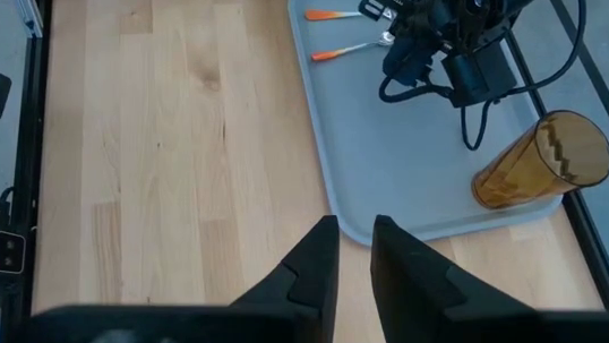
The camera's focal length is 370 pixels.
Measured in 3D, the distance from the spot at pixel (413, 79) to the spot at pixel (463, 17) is 0.135 m.
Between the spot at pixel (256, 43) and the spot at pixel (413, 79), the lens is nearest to the spot at pixel (413, 79).
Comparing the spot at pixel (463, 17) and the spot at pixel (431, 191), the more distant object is the spot at pixel (431, 191).
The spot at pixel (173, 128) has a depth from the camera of 0.523 m.
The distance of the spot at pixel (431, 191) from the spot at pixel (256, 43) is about 0.353 m.
